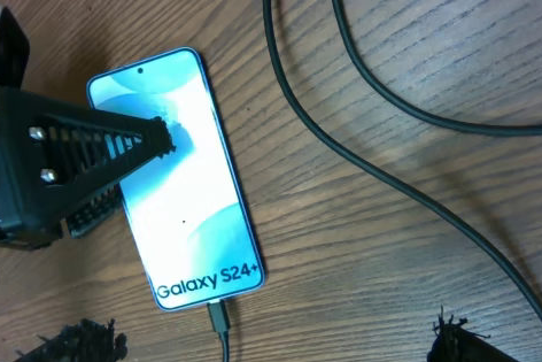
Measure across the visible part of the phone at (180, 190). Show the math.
Actual size: about 16.3 cm
Opposite edges: (139, 62), (216, 299)
Size in pixels = sqrt((216 - 139)^2 + (299 - 62)^2) = 249 px
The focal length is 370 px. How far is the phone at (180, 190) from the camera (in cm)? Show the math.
Distance from the camera = focal length * actual size / size in pixels = 370 * 16.3 / 249 = 24.2 cm
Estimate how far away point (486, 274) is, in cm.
19.4
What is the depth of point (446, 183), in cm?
19.3
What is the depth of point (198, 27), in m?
0.231
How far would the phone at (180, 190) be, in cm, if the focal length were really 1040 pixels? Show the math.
Distance from the camera = focal length * actual size / size in pixels = 1040 * 16.3 / 249 = 68.1 cm
